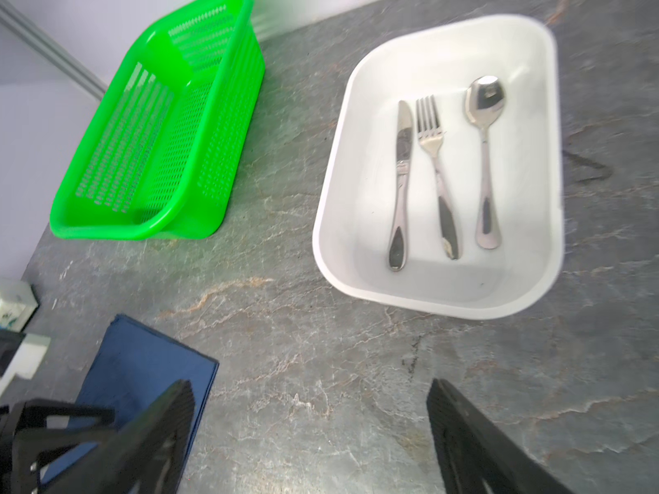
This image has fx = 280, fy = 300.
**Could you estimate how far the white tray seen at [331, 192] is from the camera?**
24.9 cm

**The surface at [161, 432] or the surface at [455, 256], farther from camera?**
The surface at [455, 256]

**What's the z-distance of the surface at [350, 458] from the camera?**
23.0 cm

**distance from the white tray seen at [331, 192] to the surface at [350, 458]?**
20.6 cm

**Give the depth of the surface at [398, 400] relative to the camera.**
23.2 cm

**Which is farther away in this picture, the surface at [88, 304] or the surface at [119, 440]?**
The surface at [88, 304]

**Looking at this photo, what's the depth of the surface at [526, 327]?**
22.1 cm

